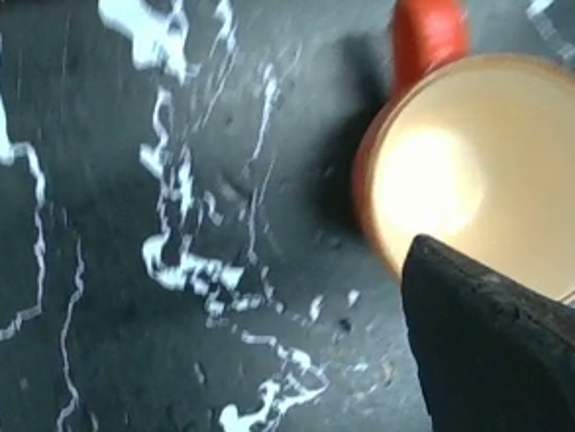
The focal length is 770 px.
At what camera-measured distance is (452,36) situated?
191 mm

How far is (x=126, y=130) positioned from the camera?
232 mm

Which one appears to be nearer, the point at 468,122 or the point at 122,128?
the point at 468,122

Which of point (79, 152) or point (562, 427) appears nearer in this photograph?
point (562, 427)

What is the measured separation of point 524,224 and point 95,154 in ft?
0.403

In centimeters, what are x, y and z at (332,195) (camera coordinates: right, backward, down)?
(1.3, -24.1, -0.7)

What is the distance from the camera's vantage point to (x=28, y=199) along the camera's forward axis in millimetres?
230

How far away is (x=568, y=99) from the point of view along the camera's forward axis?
0.631 feet

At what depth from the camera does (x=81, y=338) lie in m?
0.236

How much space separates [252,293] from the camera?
0.241m

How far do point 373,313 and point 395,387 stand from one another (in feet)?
0.079

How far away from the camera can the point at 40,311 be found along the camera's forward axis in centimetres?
23.3

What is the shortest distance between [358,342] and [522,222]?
0.237ft

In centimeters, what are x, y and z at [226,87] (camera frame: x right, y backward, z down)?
(-1.9, -23.5, -4.0)

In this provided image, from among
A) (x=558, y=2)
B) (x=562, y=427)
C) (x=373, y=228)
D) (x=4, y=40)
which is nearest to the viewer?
(x=562, y=427)

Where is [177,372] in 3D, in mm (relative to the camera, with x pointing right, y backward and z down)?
(-34, -240, 48)

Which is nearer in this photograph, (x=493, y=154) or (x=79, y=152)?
(x=493, y=154)

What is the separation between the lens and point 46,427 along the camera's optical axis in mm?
236

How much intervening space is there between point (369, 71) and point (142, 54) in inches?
2.77

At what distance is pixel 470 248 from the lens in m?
0.194

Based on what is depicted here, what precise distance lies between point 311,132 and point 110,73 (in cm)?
6.4

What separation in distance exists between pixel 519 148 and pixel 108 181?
11.7 centimetres

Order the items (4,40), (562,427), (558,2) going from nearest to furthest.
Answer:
(562,427), (4,40), (558,2)
